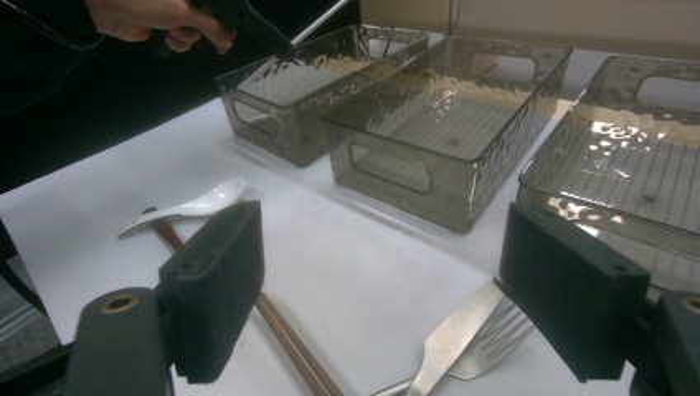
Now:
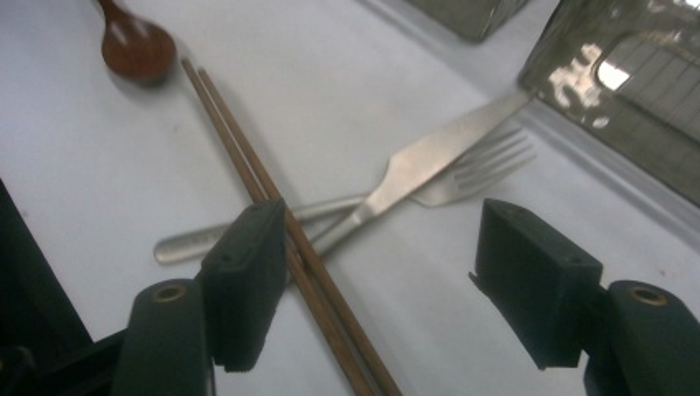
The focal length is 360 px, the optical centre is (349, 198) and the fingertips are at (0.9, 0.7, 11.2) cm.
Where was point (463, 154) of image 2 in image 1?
[481, 327]
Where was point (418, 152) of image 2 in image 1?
[445, 333]
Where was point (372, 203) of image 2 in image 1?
[418, 385]
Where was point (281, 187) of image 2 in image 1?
[339, 383]
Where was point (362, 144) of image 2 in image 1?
[397, 332]
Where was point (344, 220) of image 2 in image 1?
out of view
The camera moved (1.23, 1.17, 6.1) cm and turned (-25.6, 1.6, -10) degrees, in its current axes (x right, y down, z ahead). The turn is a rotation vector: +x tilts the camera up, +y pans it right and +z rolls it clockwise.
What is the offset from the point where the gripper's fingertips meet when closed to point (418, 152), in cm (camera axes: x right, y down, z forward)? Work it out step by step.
Same point in image 1: (445, 333)
Lens distortion: small
Without the rotation = (445, 333) rotated by (25.6, -1.6, 10) degrees = (419, 179)
Shift in y = 179 - 152 = 27 px
Pixels from centre = 179 - 198 = -19 px
Depth = (focal length × move down - pixels from centre × move ahead) / shift = (360 × 1.17 - (-19) × 6.1) / 27 = (421.2 - (-115.9)) / 27 = 537.1 / 27 = 19.9 cm
Right of the camera = (x - centre x) × depth / focal length = (418 - 349) × 19.9 / 360 = 3.8 cm
Down from the camera = (y - centre y) × depth / focal length = (152 - 198) × 19.9 / 360 = -2.5 cm
Offset = (right, down, depth) - fingertips = (3.8, -2.5, 19.9) - (0.9, 0.7, 11.2) = (2.9, -3.2, 8.7) cm
If I closed now, would that point be between the fingertips? no
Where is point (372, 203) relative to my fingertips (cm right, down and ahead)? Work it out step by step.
Same point in image 1: (418, 385)
Lens distortion: small, but the shift is too small to rely on once the turn is undone
Depth ≈ 18.1 cm
Right of the camera = (x - centre x) × depth / focal length = (372 - 349) × 18.1 / 360 = 1.2 cm
Down from the camera = (y - centre y) × depth / focal length = (203 - 198) × 18.1 / 360 = 0.3 cm
Offset = (right, down, depth) - fingertips = (1.2, 0.3, 18.1) - (0.9, 0.7, 11.2) = (0.3, -0.4, 6.9) cm
If I closed now, would that point be between the fingertips? no
